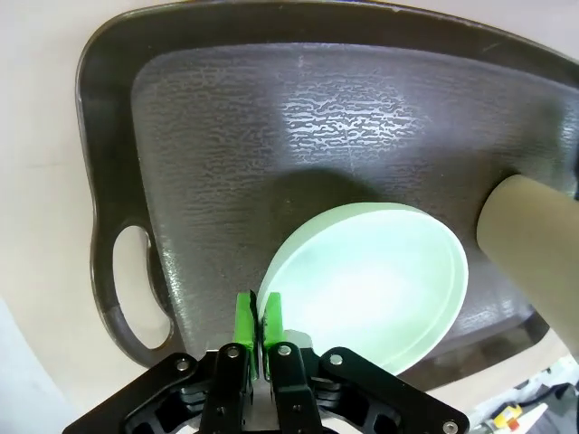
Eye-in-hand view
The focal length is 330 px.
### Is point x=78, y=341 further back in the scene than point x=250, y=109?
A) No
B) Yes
B

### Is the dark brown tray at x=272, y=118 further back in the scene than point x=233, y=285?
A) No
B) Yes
A

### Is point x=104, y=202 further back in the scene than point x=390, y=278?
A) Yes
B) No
B

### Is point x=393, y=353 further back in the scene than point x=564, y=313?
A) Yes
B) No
A

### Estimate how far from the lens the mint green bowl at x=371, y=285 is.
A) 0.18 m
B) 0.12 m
A

